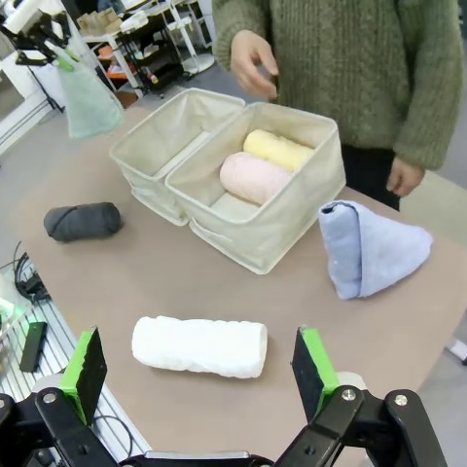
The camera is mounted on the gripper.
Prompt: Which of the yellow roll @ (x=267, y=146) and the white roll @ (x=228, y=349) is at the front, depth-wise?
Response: the white roll

